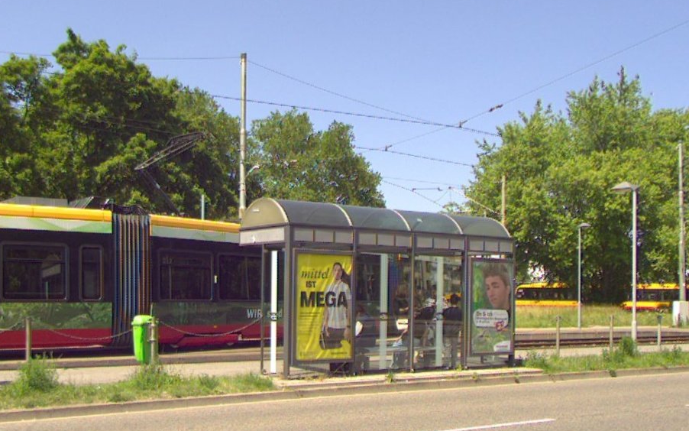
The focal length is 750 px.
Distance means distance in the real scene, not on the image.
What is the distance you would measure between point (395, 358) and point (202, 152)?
3650cm

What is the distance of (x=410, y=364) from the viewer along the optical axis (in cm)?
1455

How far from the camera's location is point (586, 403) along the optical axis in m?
11.4

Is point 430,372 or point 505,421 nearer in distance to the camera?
point 505,421

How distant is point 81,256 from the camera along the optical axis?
16.7m

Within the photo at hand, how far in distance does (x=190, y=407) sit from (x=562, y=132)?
7359 centimetres

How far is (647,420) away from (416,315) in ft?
17.8

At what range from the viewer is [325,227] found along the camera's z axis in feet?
42.8

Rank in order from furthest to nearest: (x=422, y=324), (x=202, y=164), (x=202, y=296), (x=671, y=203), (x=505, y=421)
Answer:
1. (x=671, y=203)
2. (x=202, y=164)
3. (x=202, y=296)
4. (x=422, y=324)
5. (x=505, y=421)

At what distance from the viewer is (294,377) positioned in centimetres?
1203

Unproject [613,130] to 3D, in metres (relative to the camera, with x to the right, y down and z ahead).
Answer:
(23.04, -6.92, 70.84)

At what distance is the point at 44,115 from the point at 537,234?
4919cm

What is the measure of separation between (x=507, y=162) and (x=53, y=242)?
5837 centimetres

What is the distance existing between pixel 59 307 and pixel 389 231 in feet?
25.0

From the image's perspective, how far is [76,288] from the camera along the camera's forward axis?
16.3 metres

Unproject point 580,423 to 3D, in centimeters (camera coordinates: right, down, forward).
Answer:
(277, 240, 931)

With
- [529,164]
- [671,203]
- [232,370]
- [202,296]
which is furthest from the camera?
[529,164]

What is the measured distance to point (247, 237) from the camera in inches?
525

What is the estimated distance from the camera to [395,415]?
31.4 feet

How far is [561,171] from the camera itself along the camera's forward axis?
67931mm

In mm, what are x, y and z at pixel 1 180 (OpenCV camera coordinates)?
(-16339, -1653, 34245)

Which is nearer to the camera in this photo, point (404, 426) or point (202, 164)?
point (404, 426)
